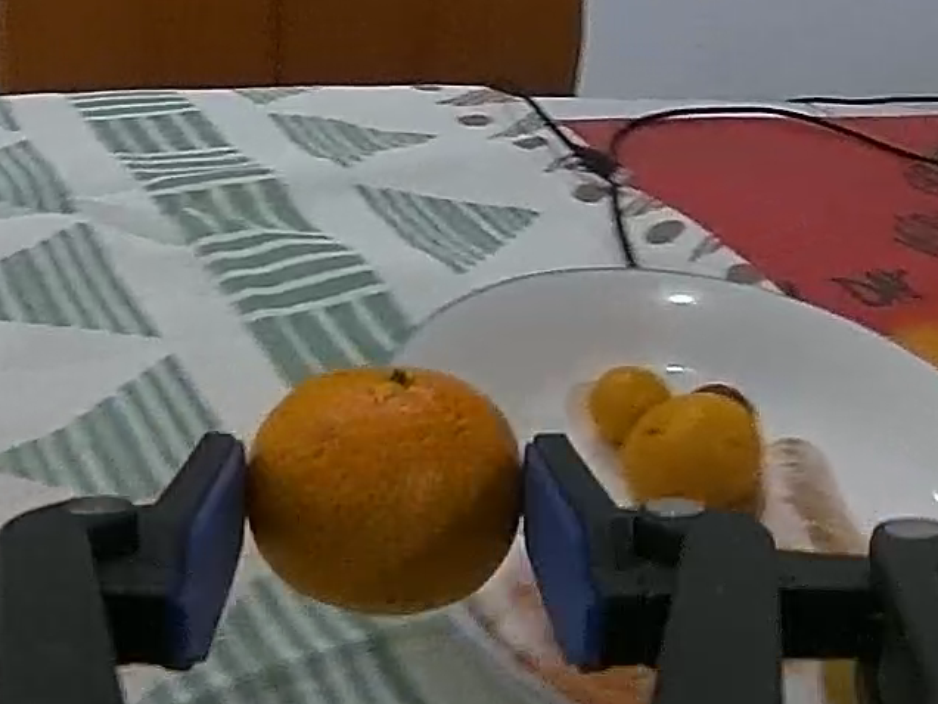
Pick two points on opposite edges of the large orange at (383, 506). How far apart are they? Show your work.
Actual size ≈ 3.3 cm
Opposite edges: (383, 368), (383, 613)
Size in the image = 613 − 368 = 245 px
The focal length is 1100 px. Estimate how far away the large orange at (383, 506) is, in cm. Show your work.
Depth = focal length × actual size ÷ size in the image = 1100 × 3.3 ÷ 245 = 14.8 cm
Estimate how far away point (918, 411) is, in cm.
31.3
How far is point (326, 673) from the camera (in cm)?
22.8
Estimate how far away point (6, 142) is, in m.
0.439
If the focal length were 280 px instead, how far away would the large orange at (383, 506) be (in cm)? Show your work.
Depth = focal length × actual size ÷ size in the image = 280 × 3.3 ÷ 245 = 3.8 cm
